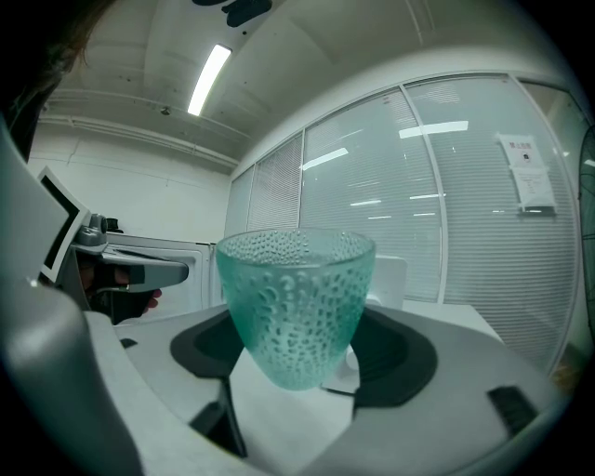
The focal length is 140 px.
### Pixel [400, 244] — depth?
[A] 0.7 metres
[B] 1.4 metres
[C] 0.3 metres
[A] 0.7 metres

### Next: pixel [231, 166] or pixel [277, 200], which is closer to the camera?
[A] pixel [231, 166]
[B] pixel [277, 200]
[B] pixel [277, 200]

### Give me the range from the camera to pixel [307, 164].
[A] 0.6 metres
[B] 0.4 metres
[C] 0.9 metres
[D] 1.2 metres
[D] 1.2 metres

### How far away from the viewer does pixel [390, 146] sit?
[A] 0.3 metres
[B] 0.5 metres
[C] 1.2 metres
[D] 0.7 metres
[D] 0.7 metres

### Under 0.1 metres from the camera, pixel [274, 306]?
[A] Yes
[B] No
[A] Yes

